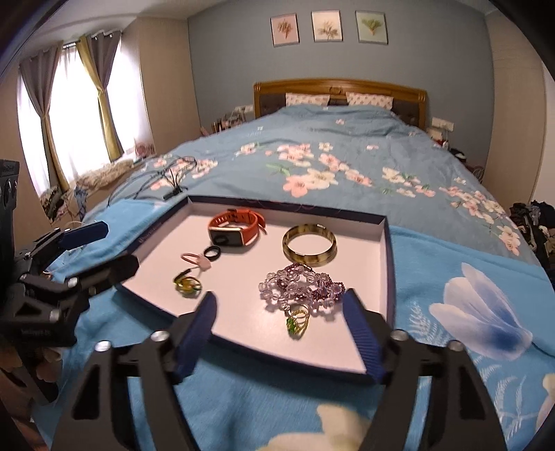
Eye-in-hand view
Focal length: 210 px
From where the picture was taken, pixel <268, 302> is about 19.0 cm away.
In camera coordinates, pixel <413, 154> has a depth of 83.8 cm.
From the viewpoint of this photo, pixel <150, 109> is 172.7 cm away.
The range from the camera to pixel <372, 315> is 8.3 cm.
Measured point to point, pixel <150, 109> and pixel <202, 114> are 81.9 cm apart.
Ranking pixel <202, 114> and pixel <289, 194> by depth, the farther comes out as pixel <202, 114>.
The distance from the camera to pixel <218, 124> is 215.5 cm.
